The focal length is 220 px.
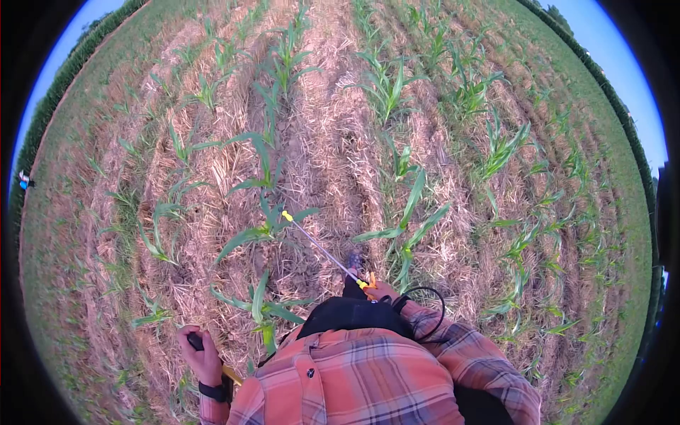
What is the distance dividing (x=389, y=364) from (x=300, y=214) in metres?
1.167

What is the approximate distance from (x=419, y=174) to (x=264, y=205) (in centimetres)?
78.2

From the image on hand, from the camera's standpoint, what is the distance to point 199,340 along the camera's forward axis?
27.1 cm

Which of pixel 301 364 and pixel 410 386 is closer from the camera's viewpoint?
pixel 410 386

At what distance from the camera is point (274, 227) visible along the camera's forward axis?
105.6 centimetres

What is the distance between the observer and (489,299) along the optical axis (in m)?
1.186

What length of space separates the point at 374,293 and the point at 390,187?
880 millimetres

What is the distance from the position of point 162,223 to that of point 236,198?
25.44 inches

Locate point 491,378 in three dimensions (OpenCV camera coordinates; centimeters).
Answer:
(16.5, 17.8, 14.6)

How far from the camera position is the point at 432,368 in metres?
0.189

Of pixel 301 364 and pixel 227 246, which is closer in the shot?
pixel 301 364

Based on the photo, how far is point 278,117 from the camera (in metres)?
1.497

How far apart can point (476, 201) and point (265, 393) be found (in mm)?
1540

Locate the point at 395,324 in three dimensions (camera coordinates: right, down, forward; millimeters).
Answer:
(103, 204, 370)

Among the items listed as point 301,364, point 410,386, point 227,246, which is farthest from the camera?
point 227,246

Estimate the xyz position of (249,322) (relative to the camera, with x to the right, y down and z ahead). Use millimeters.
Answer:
(-535, 611, 1082)

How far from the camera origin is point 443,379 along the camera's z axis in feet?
0.566

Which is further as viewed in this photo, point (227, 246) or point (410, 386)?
point (227, 246)

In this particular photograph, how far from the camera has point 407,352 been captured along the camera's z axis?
22.1 centimetres

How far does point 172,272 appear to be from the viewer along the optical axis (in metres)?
1.117

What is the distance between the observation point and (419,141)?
1411 millimetres

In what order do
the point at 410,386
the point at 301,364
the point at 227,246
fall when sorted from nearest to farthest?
1. the point at 410,386
2. the point at 301,364
3. the point at 227,246

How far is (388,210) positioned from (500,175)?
3.616 ft
